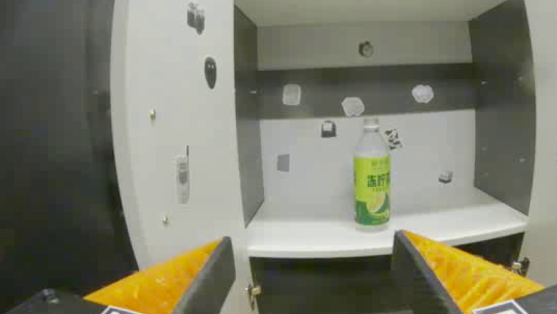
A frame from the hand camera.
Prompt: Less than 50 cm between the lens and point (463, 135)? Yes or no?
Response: No

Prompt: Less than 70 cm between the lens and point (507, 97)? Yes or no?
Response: Yes

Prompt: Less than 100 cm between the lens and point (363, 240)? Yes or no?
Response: Yes

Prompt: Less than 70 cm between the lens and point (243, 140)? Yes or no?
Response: Yes

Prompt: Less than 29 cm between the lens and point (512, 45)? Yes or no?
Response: No

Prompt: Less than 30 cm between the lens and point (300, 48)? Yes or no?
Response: No

